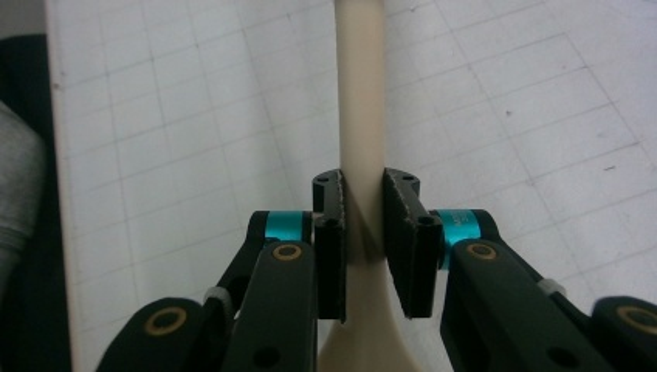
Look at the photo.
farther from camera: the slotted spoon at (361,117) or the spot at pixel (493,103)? spot at pixel (493,103)
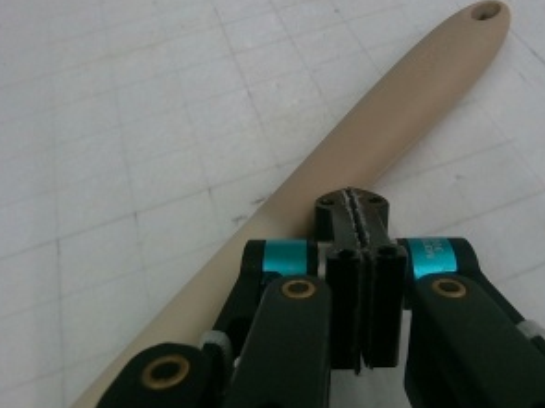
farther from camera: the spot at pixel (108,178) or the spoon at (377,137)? spot at pixel (108,178)
